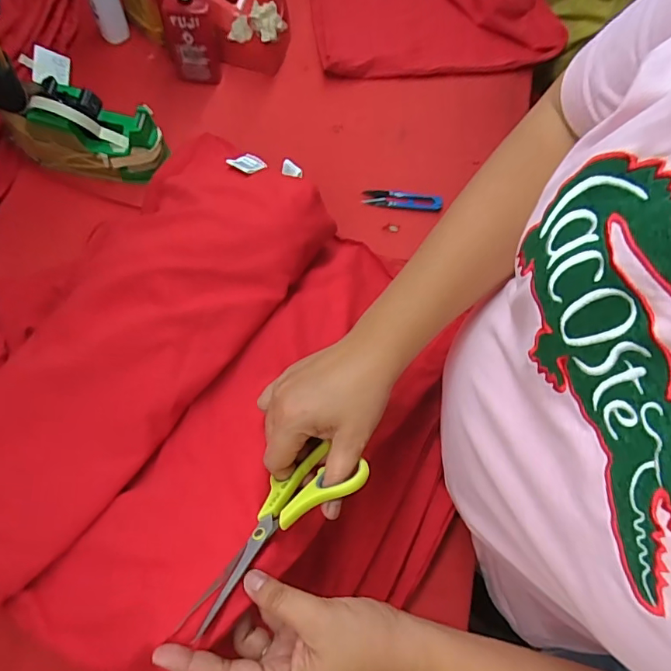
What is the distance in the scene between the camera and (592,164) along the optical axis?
0.242 m

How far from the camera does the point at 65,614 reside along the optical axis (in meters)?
0.347

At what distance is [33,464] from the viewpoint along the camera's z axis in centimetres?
39.1

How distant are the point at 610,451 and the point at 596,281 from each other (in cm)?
8.0

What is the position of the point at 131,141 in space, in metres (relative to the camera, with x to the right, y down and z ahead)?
(-0.241, -0.224, 0.584)

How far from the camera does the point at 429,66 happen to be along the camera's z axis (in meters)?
0.741

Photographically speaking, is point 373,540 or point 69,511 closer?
point 69,511

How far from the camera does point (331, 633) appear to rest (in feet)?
0.944

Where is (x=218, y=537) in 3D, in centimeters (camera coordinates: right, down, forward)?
(-9.3, 16.1, 35.9)

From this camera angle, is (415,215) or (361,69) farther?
(361,69)

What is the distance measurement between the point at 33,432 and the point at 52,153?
387 millimetres

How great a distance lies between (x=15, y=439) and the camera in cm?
38.9

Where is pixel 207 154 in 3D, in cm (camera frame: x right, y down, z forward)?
(-13.8, -19.0, 53.2)

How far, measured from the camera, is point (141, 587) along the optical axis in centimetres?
33.4

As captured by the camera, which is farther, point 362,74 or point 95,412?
point 362,74

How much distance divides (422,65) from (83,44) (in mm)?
471

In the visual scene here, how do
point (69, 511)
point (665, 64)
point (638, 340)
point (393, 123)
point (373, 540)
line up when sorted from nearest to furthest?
point (638, 340) < point (665, 64) < point (69, 511) < point (373, 540) < point (393, 123)

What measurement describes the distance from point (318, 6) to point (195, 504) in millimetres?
747

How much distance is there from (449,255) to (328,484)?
0.657ft

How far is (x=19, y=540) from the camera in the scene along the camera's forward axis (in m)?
0.370

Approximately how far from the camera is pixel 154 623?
1.001 feet

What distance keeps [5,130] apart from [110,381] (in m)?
0.416

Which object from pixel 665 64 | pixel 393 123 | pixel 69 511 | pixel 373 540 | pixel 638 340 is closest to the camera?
pixel 638 340
